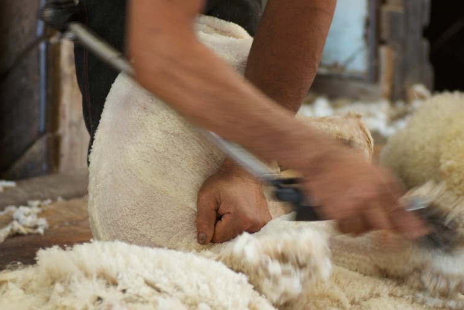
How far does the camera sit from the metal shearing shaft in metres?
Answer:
1.37 m.
